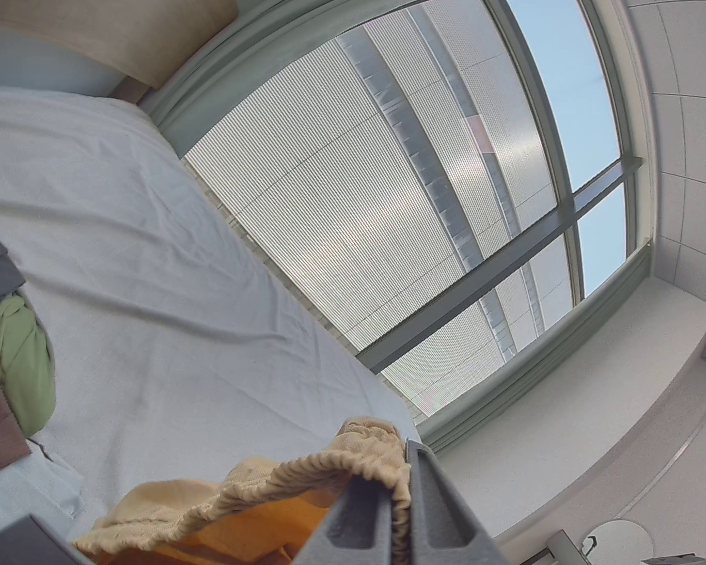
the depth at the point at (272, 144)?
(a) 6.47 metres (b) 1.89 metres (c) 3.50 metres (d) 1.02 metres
d
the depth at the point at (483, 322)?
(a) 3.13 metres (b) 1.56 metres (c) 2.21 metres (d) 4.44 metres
b
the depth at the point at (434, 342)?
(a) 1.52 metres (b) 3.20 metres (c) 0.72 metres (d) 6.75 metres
a
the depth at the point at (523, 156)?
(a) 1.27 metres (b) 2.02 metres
a
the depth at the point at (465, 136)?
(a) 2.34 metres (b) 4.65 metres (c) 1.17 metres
c
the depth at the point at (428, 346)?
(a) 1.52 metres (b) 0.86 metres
a
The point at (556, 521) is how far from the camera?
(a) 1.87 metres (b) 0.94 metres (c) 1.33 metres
c
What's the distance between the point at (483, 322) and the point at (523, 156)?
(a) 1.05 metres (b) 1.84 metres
a
